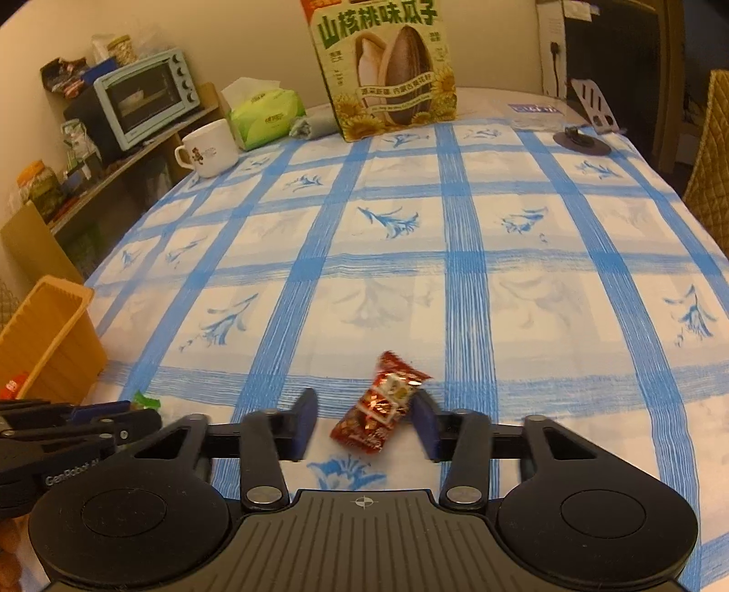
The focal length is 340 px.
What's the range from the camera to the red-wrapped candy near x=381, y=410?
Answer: Looks like 0.146 metres.
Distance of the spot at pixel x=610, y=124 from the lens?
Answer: It's about 0.303 metres away.
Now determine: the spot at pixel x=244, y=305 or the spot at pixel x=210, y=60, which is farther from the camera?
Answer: I think the spot at pixel x=210, y=60.
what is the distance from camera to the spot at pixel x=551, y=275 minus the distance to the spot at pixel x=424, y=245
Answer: My estimate is -0.046 metres.
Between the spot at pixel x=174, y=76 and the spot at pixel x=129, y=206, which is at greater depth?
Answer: the spot at pixel x=129, y=206
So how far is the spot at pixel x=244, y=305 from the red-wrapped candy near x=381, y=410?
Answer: ~0.157 metres
